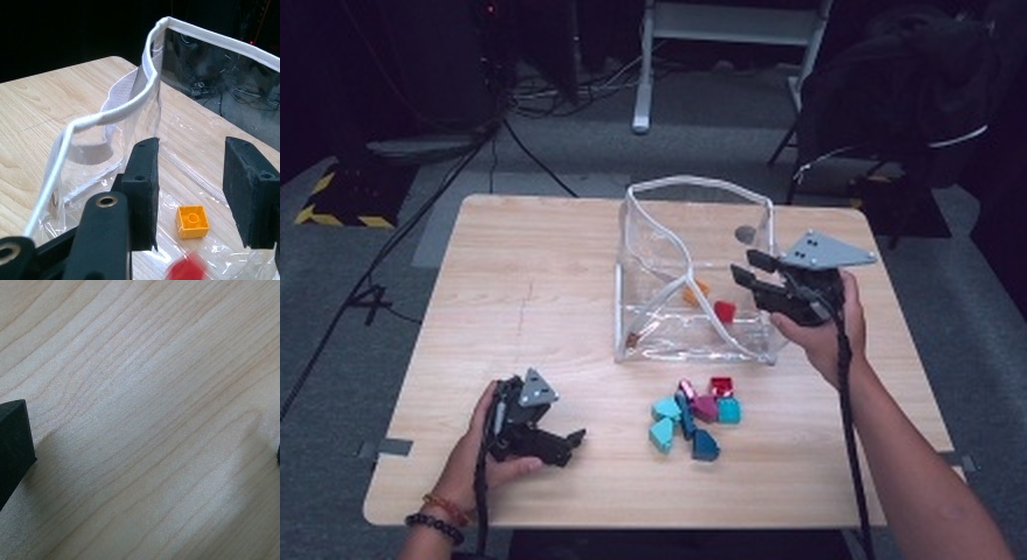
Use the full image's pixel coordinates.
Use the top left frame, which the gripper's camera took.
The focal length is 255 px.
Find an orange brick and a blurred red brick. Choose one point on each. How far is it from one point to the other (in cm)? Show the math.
Orange brick: at (192, 223), depth ≈ 28.8 cm
Blurred red brick: at (184, 269), depth ≈ 26.5 cm
Gap in the image plane ≈ 4.2 cm
Depth gap = 28.8 - 26.5 = 2.3 cm
Distance = √(gap in the image plane² + depth gap²) = √(4.2² + 2.3²) = 4.8 cm
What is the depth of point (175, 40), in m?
0.26
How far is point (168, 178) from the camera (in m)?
0.36
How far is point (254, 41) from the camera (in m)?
1.96
